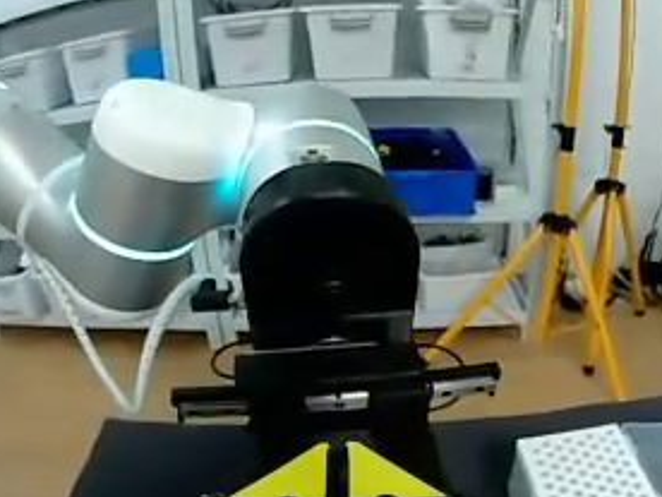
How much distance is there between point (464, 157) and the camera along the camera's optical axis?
167.6 centimetres

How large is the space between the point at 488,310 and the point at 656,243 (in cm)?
108.5

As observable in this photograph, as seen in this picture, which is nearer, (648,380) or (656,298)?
(648,380)

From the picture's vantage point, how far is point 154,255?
1.072 ft

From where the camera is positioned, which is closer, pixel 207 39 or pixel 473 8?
pixel 473 8

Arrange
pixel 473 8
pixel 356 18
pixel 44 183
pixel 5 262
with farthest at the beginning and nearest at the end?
1. pixel 5 262
2. pixel 356 18
3. pixel 473 8
4. pixel 44 183

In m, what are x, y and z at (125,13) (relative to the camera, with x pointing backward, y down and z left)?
(-1.811, -0.974, 0.846)

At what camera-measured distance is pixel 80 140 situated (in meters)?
2.08

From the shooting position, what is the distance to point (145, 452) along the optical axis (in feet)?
1.57

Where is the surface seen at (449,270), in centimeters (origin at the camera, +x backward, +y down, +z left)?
(-189.5, 8.0, -45.2)

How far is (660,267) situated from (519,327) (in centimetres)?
92.6

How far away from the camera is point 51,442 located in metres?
1.43

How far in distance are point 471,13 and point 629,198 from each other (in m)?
1.32

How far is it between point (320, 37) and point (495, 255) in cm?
110.4

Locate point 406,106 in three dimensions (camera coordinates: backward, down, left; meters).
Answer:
(-2.011, -0.582, -0.307)

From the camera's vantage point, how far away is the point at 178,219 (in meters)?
0.32

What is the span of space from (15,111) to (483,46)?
134.6 cm

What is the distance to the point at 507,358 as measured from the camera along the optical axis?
176.2cm

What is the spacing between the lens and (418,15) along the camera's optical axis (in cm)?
137.6

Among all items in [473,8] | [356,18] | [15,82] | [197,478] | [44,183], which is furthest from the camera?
[15,82]

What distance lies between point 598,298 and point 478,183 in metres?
0.63

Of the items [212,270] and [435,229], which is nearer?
[212,270]

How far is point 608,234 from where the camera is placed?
5.309 ft
